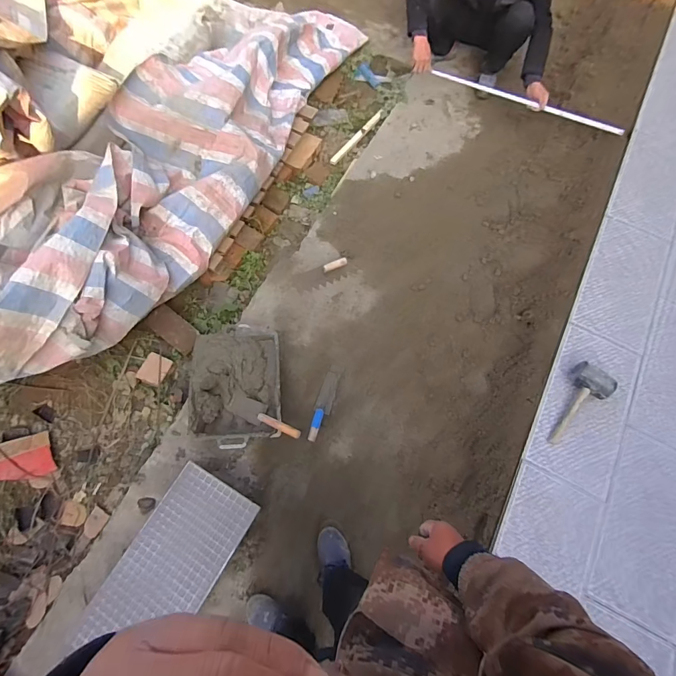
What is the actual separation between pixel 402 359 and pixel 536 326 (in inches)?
21.59

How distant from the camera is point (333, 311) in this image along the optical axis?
1.648 meters

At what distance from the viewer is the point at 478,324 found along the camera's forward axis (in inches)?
64.86

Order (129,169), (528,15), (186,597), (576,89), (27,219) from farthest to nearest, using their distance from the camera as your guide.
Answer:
(576,89), (528,15), (129,169), (27,219), (186,597)

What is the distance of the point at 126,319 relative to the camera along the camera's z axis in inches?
55.19

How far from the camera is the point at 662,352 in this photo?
1499 mm

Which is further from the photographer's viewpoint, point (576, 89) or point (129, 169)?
point (576, 89)

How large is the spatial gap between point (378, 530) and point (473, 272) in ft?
3.822

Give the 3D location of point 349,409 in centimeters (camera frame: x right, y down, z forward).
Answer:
(4.4, 28.3, 149.5)

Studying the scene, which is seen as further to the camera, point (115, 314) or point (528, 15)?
point (528, 15)

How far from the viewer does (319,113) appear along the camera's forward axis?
214.2 cm

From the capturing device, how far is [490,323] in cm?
164.1

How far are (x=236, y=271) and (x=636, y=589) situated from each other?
1855 mm

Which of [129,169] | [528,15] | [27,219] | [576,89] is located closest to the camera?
[27,219]

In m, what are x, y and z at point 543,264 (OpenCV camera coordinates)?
(0.900, -0.322, 1.723)

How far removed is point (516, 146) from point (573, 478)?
163.1cm

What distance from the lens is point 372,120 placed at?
83.08 inches

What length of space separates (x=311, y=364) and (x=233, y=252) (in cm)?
64.0

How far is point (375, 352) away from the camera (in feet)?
5.214

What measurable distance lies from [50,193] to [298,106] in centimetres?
119.7

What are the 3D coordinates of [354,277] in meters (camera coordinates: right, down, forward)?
(0.069, -0.263, 1.697)

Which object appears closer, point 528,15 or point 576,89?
point 528,15

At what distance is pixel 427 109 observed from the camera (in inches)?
83.48
